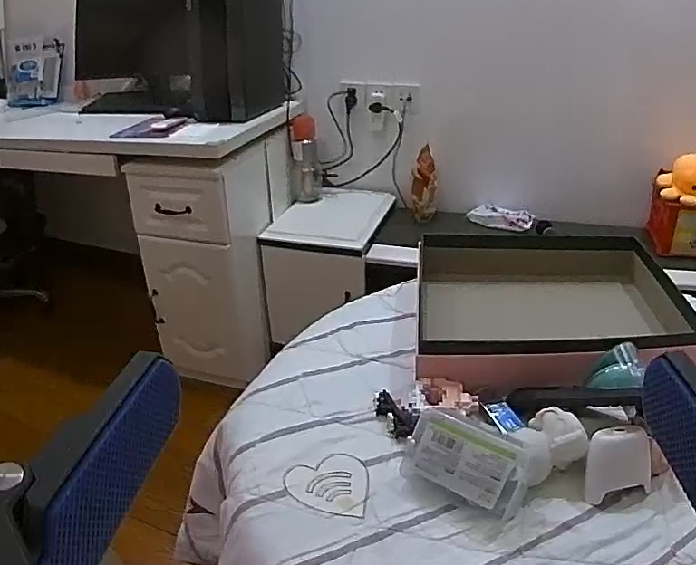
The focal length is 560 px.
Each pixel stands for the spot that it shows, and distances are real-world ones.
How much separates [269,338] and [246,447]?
1231 millimetres

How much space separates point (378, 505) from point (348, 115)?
4.763 ft

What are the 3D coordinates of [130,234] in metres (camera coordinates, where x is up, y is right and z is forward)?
(0.171, -0.903, 2.184)

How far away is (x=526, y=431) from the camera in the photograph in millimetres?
400

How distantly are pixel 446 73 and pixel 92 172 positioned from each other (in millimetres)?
1050

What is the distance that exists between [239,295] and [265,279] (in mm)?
130

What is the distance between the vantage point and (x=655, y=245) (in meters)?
1.445

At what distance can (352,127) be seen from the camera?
1.686m

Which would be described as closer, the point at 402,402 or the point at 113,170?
the point at 402,402

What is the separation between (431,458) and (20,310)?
81.48 inches

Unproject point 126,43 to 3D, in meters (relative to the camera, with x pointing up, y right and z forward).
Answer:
(0.750, -0.749, 1.613)

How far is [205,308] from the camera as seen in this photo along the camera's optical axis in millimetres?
1503

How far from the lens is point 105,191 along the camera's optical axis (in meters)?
2.130

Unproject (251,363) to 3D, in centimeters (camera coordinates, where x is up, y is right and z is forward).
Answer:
(-23.7, -27.9, 158.9)

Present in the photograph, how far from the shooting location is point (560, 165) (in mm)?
1560

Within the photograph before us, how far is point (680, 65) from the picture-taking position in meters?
1.314

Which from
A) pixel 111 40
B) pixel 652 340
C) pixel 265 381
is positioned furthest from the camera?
pixel 111 40

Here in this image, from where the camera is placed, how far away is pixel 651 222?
150.2cm

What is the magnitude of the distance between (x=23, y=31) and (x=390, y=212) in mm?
1771

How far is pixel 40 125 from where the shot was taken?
156.4cm

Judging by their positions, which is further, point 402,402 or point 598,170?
point 598,170

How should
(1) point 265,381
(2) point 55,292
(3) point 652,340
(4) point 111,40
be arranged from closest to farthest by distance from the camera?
(3) point 652,340 < (1) point 265,381 < (4) point 111,40 < (2) point 55,292

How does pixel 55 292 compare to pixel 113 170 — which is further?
pixel 55 292
